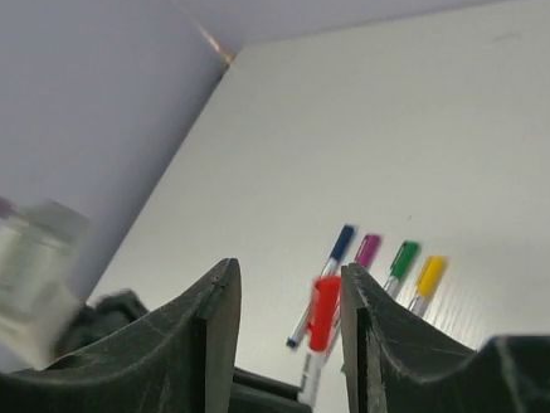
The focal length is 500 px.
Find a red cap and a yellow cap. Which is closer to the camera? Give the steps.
Red cap: pixel (327, 287), depth ≈ 25.8 cm
Yellow cap: pixel (433, 268), depth ≈ 45.4 cm
Compare the depths: 25.8 < 45.4
Closer to the camera: red cap
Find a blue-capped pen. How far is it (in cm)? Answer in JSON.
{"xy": [296, 335], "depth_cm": 49.5}
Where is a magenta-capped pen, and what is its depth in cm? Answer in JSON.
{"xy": [369, 246], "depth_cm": 50.7}
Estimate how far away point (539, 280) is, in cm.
40.5
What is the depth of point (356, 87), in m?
0.67
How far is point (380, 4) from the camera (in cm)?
69.7
